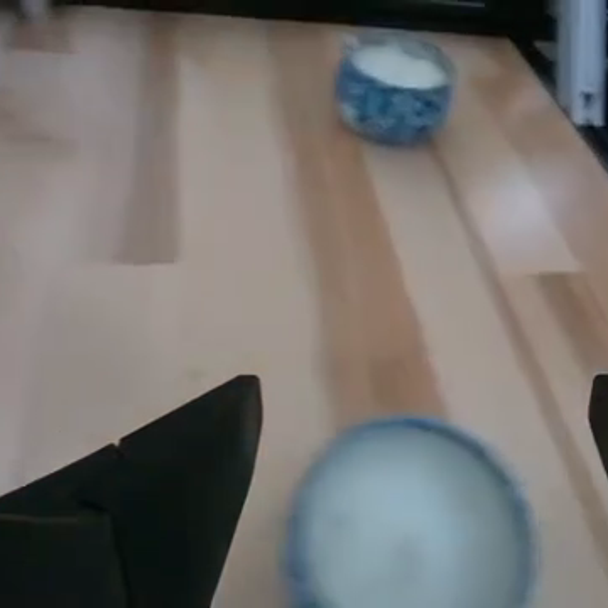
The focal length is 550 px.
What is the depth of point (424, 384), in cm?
21.0
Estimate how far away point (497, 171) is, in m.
0.309
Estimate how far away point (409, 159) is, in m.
0.302
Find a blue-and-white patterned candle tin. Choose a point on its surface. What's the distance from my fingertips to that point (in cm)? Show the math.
Where the fingertips would meet: pixel (431, 404), depth ≈ 11.0 cm
Blue-and-white patterned candle tin: pixel (397, 73), depth ≈ 29.6 cm
Forward = object depth - fingertip depth = 29.6 - 11.0 = 18.6 cm
Right of the fingertips ≈ -0.1 cm
Down from the fingertips ≈ -14.7 cm
Distance = sqrt(forward^2 + right^2 + down^2) = sqrt(18.6^2 + (-0.1)^2 + (-14.7)^2) = 23.7 cm
